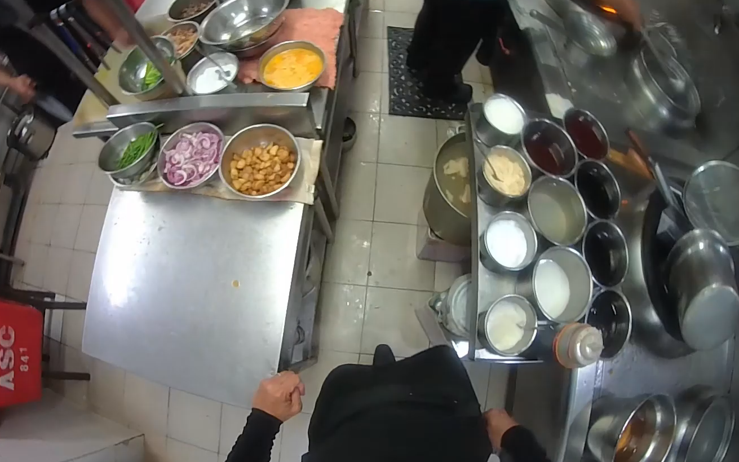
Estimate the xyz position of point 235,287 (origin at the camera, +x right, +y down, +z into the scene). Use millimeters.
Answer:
(-278, 117, 679)

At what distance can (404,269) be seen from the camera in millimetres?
1610

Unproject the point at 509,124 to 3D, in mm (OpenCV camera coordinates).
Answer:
(336, -252, 751)

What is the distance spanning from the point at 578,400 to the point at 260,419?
2.411 ft

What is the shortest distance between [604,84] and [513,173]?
73.7 centimetres

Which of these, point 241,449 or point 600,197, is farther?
point 600,197

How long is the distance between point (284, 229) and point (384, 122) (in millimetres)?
1304

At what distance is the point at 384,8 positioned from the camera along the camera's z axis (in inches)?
86.87

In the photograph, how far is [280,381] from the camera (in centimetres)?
58.0

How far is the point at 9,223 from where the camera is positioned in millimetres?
1626

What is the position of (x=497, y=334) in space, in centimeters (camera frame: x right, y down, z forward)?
(26.9, 20.8, 66.1)

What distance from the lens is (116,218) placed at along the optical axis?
2.417 feet

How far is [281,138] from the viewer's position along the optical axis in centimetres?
76.1

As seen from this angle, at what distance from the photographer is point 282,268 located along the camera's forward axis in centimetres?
69.0

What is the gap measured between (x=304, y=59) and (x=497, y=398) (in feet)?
5.02

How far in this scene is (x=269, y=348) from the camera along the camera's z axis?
646mm

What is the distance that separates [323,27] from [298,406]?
3.273 ft

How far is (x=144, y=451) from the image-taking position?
130.0cm

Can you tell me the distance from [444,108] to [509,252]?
1.32 metres
